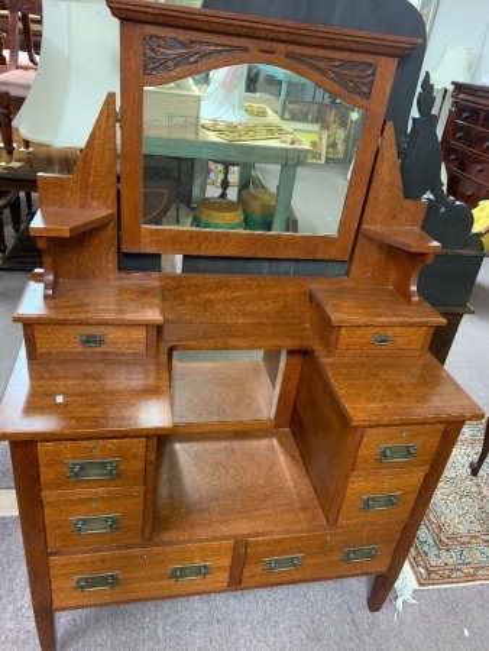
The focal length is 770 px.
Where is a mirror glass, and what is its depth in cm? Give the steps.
Pixel: (246, 151)
Edge pixels: (145, 151), (353, 154)
Size in pixels = √((353 - 145)² + (154 - 151)²) = 208 px
Actual size ≈ 54.0 cm
Distance from the camera = focal length × actual size / size in pixels = 770 × 54.0 / 208 = 199.9 cm
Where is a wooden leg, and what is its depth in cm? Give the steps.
Pixel: (414, 520)
Edge pixels: (372, 611), (457, 424)
Size in pixels = √((457 - 372)² + (611 - 424)²) = 205 px
Actual size ≈ 57.1 cm
Distance from the camera = focal length × actual size / size in pixels = 770 × 57.1 / 205 = 214.5 cm
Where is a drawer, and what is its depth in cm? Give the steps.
Pixel: (139, 575)
Edge pixels: (51, 583), (230, 563)
Size in pixels = √((230 - 51)² + (583 - 563)²) = 180 px
Actual size ≈ 47.5 cm
Distance from the camera = focal length × actual size / size in pixels = 770 × 47.5 / 180 = 203.2 cm
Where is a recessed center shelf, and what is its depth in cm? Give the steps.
Pixel: (232, 486)
Edge pixels: (156, 486), (311, 488)
Size in pixels = √((311 - 156)² + (488 - 486)²) = 155 px
Actual size ≈ 44.0 cm
Distance from the camera = focal length × actual size / size in pixels = 770 × 44.0 / 155 = 218.6 cm
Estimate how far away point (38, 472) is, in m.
1.787
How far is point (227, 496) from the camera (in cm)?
215.9
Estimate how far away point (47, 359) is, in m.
1.905
